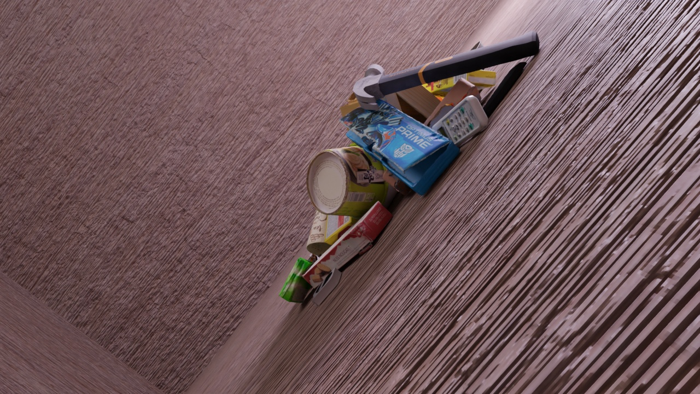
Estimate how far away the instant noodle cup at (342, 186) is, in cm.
92.8
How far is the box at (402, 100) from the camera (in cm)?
104.4
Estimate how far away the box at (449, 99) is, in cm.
88.8
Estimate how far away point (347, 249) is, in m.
0.924
